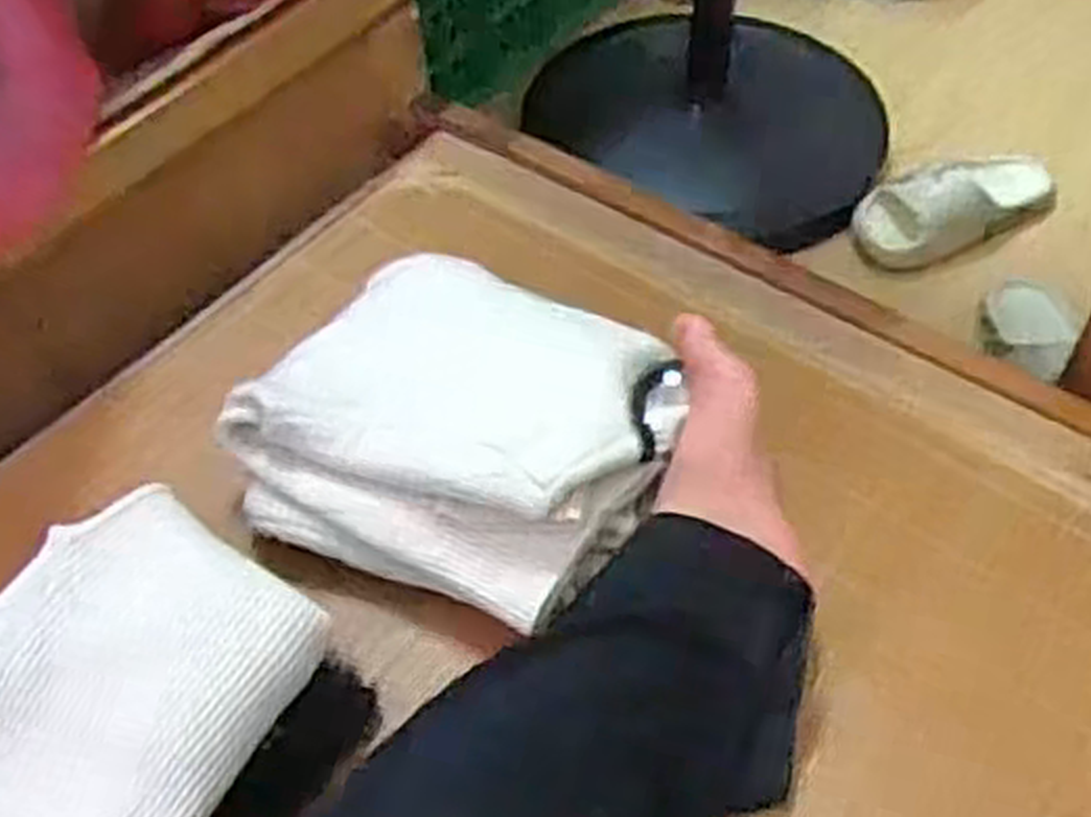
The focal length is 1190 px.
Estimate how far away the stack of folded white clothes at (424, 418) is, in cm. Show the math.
Opposite edges: (235, 386), (631, 533)
True span ≈ 28.8 cm
Apparent span = sqrt((631 - 235)^2 + (533 - 386)^2) = 422 px
Distance = focal length * true span / apparent span = 1190 * 28.8 / 422 = 81.2 cm
